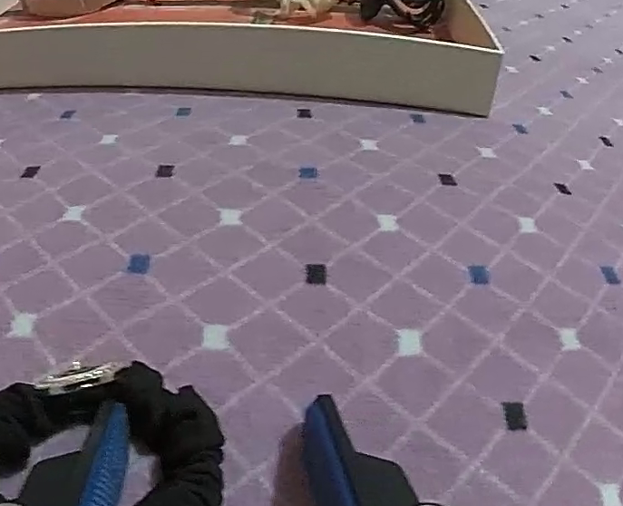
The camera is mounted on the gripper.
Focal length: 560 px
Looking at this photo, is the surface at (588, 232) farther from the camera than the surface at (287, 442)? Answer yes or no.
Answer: Yes
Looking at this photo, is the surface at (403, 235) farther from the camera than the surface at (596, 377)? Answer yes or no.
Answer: Yes
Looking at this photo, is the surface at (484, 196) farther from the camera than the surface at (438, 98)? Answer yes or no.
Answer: No
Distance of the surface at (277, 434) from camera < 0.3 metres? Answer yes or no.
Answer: Yes
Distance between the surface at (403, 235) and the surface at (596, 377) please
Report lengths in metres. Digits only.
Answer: 0.079
